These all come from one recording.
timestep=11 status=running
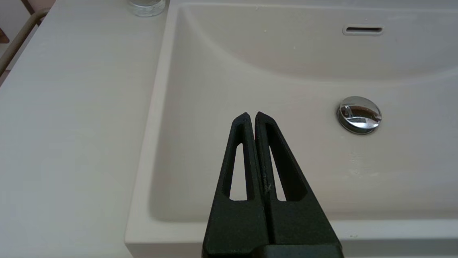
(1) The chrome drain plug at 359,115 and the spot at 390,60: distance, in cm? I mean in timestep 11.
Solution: 12.3
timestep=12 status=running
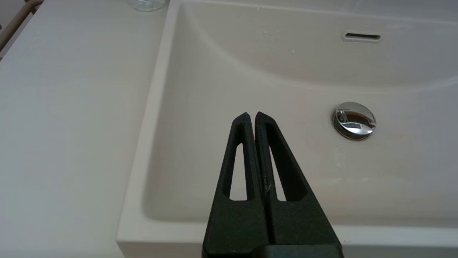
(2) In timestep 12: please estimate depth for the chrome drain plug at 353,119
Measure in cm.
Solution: 43.1
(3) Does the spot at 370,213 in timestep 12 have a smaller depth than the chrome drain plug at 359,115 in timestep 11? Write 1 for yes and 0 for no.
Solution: 1
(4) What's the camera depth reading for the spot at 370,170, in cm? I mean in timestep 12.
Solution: 39.1
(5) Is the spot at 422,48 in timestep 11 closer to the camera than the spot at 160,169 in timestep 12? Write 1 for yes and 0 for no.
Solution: 0
